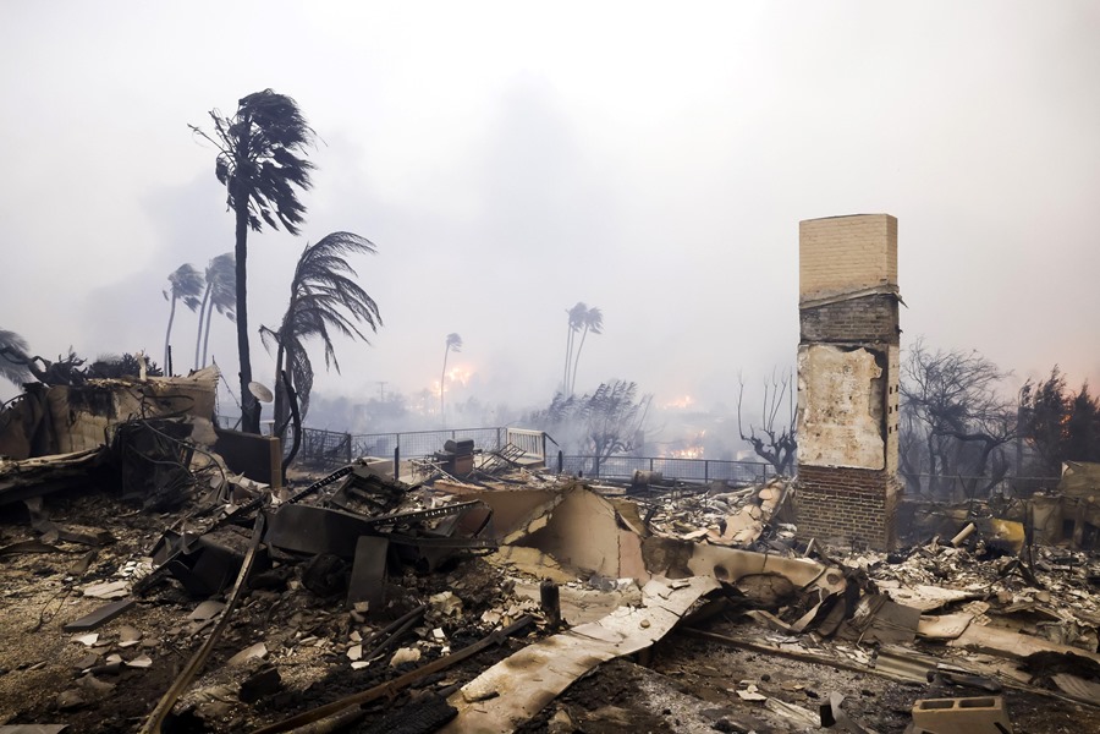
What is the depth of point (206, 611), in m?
5.84
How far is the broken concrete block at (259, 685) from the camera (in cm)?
432.0
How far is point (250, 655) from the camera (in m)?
5.00
